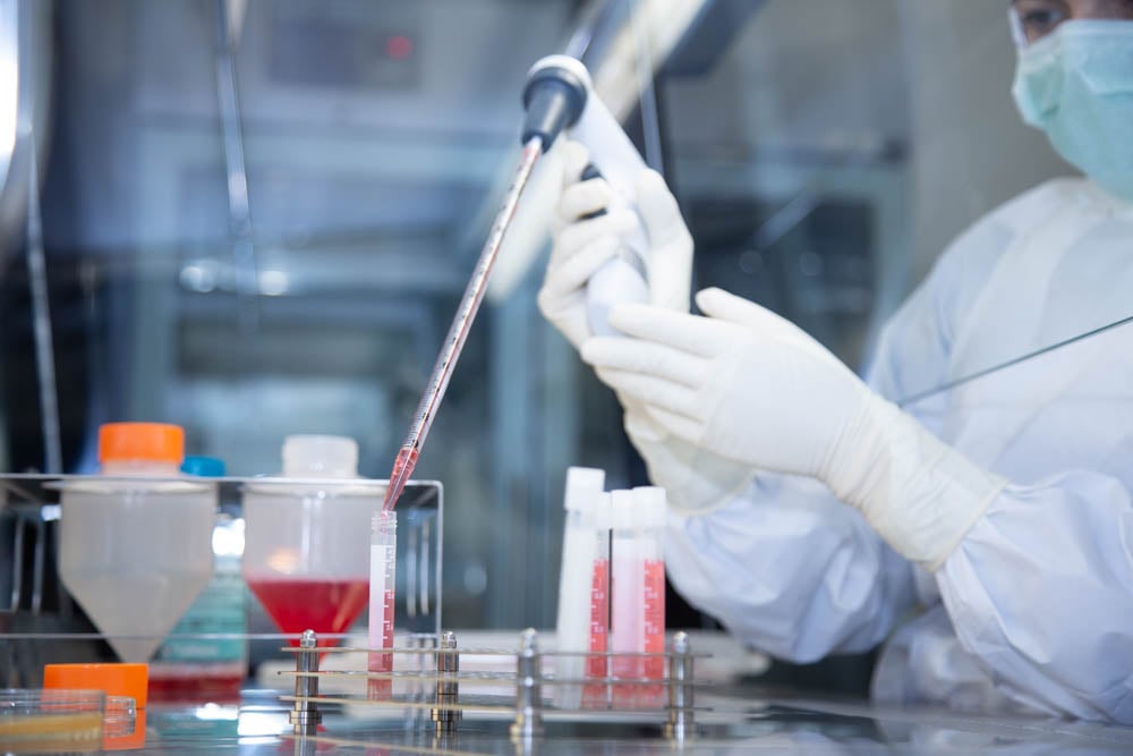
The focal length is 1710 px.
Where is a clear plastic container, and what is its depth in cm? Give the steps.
Location: (136, 536)
Endpoints: (129, 661), (143, 423)
Span in the image = √((143 − 129)² + (661 − 423)²) = 238 px
True span ≈ 15.0 cm
Distance = focal length × true span ÷ span in the image = 1710 × 15.0 ÷ 238 = 107.8 cm
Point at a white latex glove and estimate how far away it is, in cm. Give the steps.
Location: (793, 415)
Endpoints: (613, 320), (977, 517)
Span in the image = √((977 − 613)² + (517 − 320)²) = 414 px
True span ≈ 26.4 cm
Distance = focal length × true span ÷ span in the image = 1710 × 26.4 ÷ 414 = 109.0 cm
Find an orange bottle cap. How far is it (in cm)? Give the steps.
Location: (101, 679)
Endpoints: (43, 673), (148, 684)
Span in the image = √((148 − 43)² + (684 − 673)²) = 106 px
True span ≈ 6.0 cm
Distance = focal length × true span ÷ span in the image = 1710 × 6.0 ÷ 106 = 96.8 cm
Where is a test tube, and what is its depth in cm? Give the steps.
Location: (576, 583)
Endpoints: (567, 707), (585, 467)
Span in the image = √((585 − 567)² + (707 − 467)²) = 241 px
True span ≈ 12.7 cm
Distance = focal length × true span ÷ span in the image = 1710 × 12.7 ÷ 241 = 90.1 cm
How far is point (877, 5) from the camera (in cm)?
148.7
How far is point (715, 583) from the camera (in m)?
1.213
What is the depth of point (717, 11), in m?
1.618
